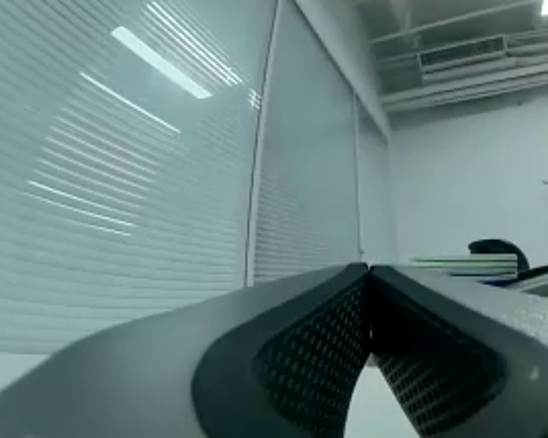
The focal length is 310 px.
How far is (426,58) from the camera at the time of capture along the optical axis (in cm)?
245.3

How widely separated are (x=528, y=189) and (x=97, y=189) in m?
3.309

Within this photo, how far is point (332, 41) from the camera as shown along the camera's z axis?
70.87 inches

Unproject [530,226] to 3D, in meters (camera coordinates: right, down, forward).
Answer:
(2.358, 0.241, 2.358)

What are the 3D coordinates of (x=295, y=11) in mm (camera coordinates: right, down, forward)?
(57, -1066, 1390)

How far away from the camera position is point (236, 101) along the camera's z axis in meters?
1.025

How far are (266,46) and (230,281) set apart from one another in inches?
35.74

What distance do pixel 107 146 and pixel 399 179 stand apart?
2.975 m

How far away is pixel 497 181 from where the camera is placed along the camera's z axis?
8.468ft

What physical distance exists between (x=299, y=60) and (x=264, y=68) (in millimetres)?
363

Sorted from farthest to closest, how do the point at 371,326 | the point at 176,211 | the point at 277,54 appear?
1. the point at 277,54
2. the point at 176,211
3. the point at 371,326

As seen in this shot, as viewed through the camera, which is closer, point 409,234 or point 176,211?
point 176,211

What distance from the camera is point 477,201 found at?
2.670m

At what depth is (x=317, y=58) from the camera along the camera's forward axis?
63.29 inches

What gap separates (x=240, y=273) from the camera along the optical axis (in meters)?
1.016

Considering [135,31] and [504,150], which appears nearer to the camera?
[135,31]

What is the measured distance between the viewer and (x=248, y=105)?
107.6 cm

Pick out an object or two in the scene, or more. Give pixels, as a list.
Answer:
- glazed wall (31, 70)
